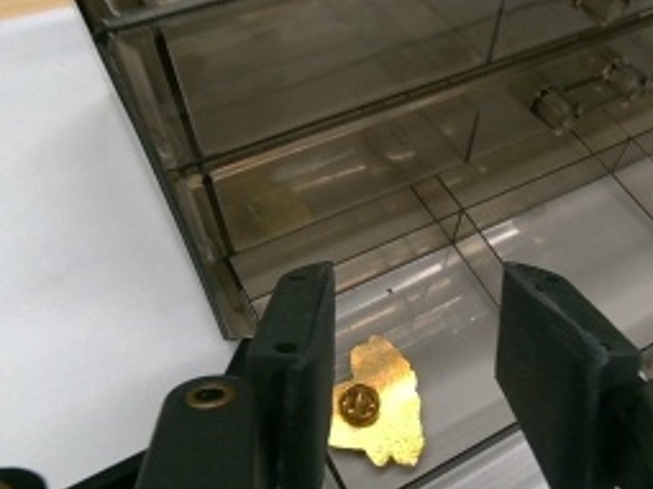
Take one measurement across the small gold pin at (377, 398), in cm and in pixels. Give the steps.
Real span ≈ 3.7 cm
Opposite edges: (377, 336), (377, 464)
Span in pixels = 464 - 336 = 128 px
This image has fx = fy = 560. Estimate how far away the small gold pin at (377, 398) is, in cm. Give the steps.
Distance from the camera = focal length × real span / span in pixels = 560 × 3.7 / 128 = 16.2 cm
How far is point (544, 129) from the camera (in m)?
0.161
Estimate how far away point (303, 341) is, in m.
0.078
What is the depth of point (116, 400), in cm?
16.1
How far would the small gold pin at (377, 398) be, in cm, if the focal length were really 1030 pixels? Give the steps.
Distance from the camera = focal length × real span / span in pixels = 1030 × 3.7 / 128 = 29.8 cm
